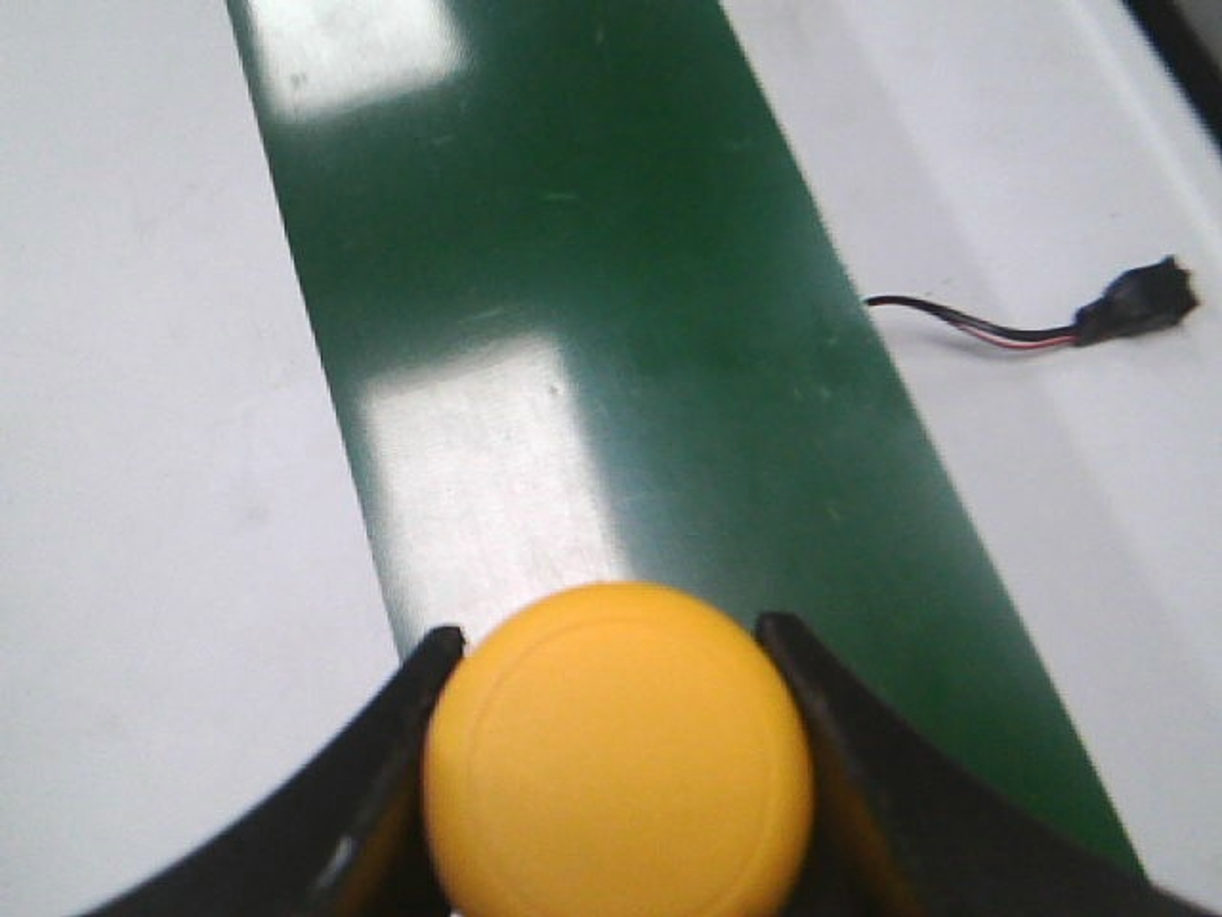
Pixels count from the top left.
How wide does the small black plug measure, in inches? Format: JSON
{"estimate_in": 0.8}

How long is the small black plug at its longest point, in inches? Format: JSON
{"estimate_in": 1.6}

The yellow button @ (617, 759) is how far from the small black plug @ (1148, 297), in inches? Format: JSON
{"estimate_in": 12.3}

